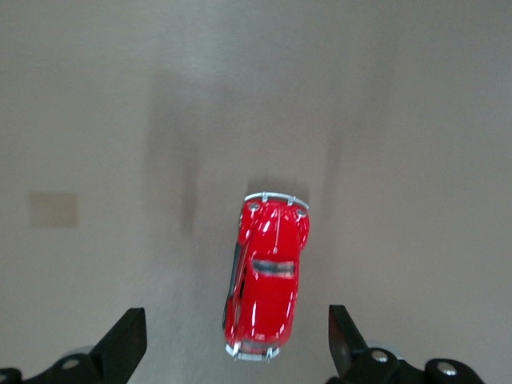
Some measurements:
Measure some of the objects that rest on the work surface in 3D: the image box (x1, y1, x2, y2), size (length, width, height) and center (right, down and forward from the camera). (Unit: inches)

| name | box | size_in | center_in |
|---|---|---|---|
| red toy car | [222, 192, 310, 361] | [4.5, 1.7, 1.2] | [0.2, 2.3, 8.0] |

